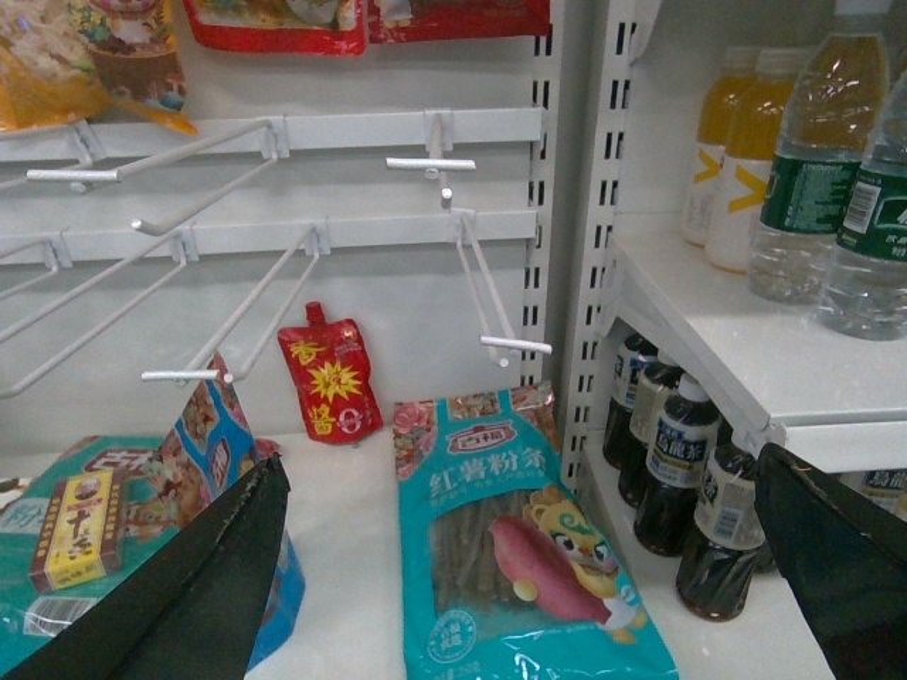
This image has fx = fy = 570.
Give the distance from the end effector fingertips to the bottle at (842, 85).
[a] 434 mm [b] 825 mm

a

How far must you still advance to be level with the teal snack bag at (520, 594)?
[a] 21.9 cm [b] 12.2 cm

a

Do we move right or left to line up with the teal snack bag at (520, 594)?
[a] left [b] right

b

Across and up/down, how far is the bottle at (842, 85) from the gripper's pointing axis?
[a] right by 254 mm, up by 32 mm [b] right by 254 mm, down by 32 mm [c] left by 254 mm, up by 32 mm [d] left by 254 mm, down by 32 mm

a

